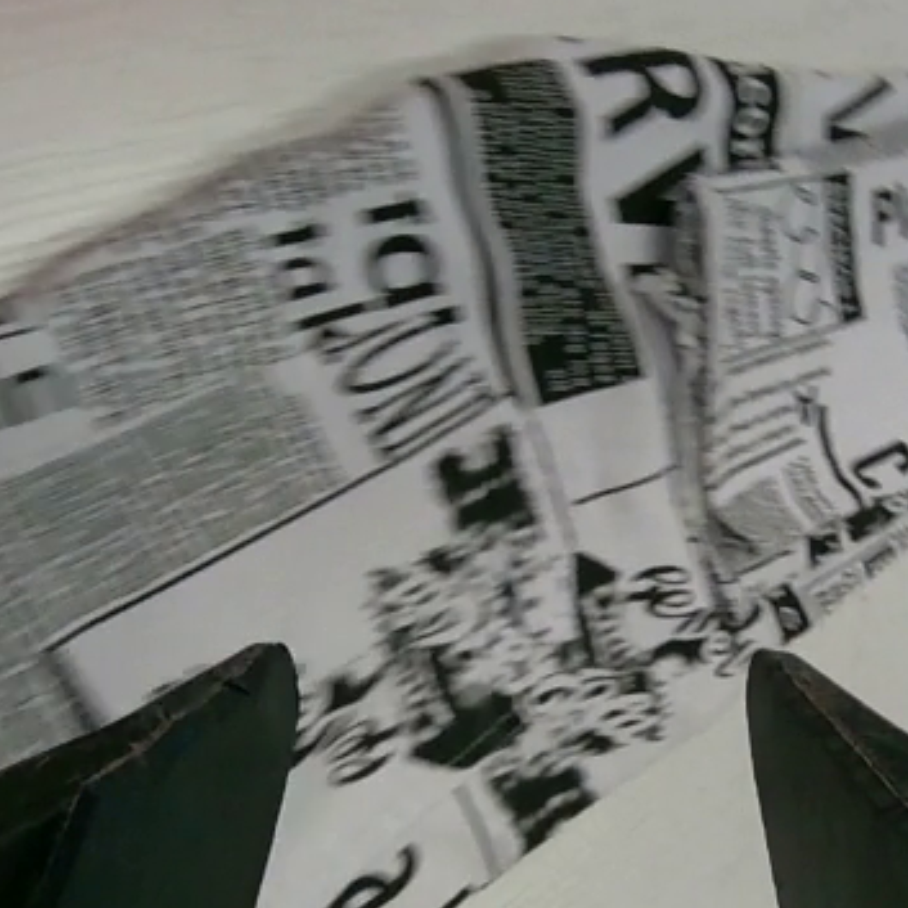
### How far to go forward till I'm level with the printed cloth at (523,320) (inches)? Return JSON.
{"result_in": 6.4}

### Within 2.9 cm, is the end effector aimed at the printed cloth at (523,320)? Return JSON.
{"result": false}

